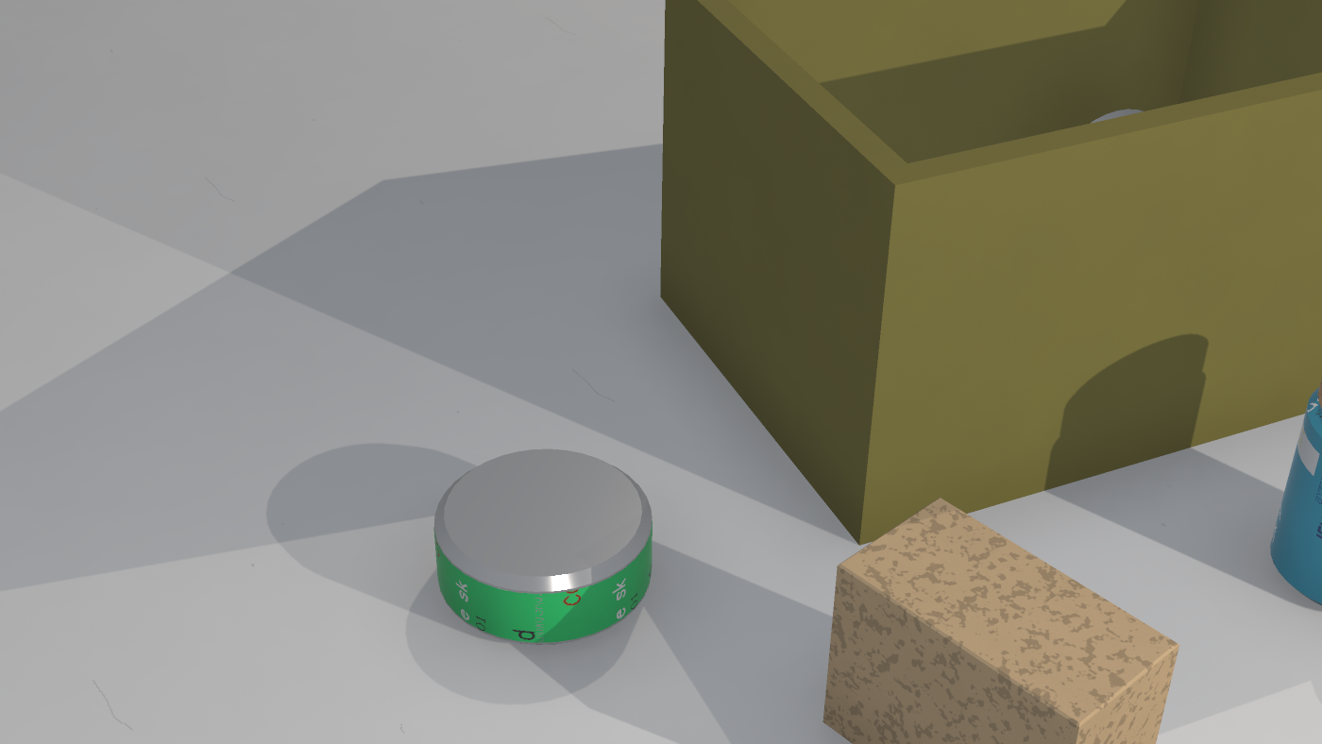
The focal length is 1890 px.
Between the can and the box, which is at greater depth? The can.
Jaw opening for the can, in cm? Roughly is fine. Write numbers in words. Eight centimetres.
